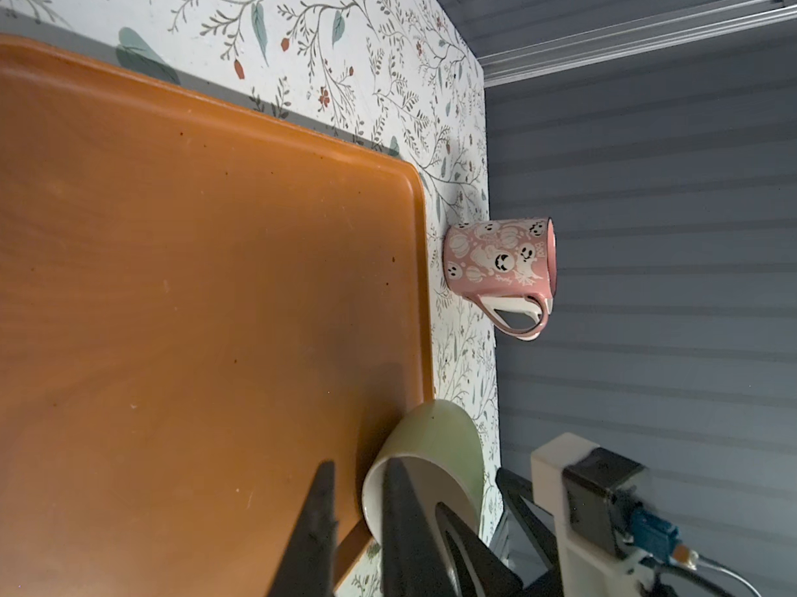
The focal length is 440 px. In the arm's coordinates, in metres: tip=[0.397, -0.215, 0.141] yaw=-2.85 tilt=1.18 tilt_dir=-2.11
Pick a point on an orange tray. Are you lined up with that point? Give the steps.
Orange tray: pixel (162, 266)
Going straight down, the gripper lands at: (64, 427)
Error right in the picture ≈ 0.032 m
Error up in the picture ≈ 0.056 m
Picture right, in the arm's axes = (cos(yaw), sin(yaw)) = (cos(-2.85), sin(-2.85)) = (-0.958, -0.287)
Picture up, in the arm's axes = (-sin(yaw), cos(yaw)) = (0.287, -0.958)
Move = error right * picture right + error up * picture up = 0.032 * (-0.958, -0.287) + 0.056 * (0.287, -0.958) = (-0.015, -0.063) m
Goal = tip + move = (0.397, -0.215) + (-0.015, -0.063) = (0.382, -0.278) m
Length of the move = sqrt((-0.015)^2 + (-0.063)^2) = 0.065 m
Lined up (within 0.02 m)? 0.065 >= 0.02, so no
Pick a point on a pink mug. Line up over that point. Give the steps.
Pink mug: pixel (500, 266)
Going straight down, the gripper lands at: (64, 427)
Error right in the picture ≈ 0.406 m
Error up in the picture ≈ 0.097 m
Picture right, in the arm's axes = (cos(yaw), sin(yaw)) = (cos(-2.85), sin(-2.85)) = (-0.958, -0.287)
Picture up, in the arm's axes = (-sin(yaw), cos(yaw)) = (0.287, -0.958)
Move = error right * picture right + error up * picture up = 0.406 * (-0.958, -0.287) + 0.097 * (0.287, -0.958) = (-0.361, -0.209) m
Goal = tip + move = (0.397, -0.215) + (-0.361, -0.209) = (0.036, -0.424) m
Length of the move = sqrt((-0.361)^2 + (-0.209)^2) = 0.417 m
Lined up already (within 0.02 m)? 0.417 >= 0.02, so no
